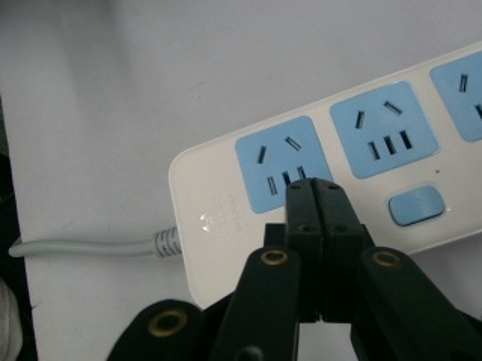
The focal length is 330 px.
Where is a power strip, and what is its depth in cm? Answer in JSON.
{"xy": [455, 145], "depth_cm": 12.1}
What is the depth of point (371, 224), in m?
0.120
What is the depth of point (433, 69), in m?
0.131
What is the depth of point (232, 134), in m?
0.143
